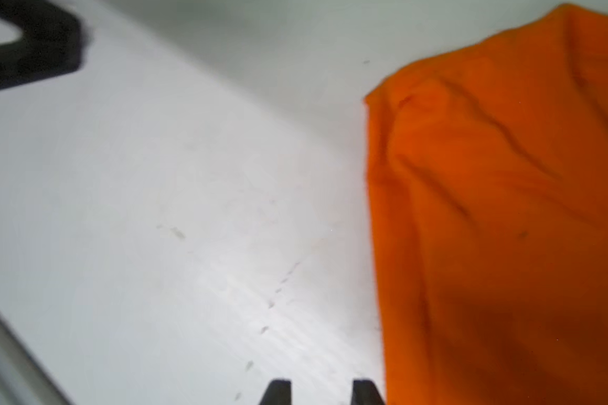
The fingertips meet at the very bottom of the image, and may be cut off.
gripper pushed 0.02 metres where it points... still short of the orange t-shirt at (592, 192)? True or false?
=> true
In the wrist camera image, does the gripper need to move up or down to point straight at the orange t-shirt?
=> up
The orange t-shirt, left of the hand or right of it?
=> right
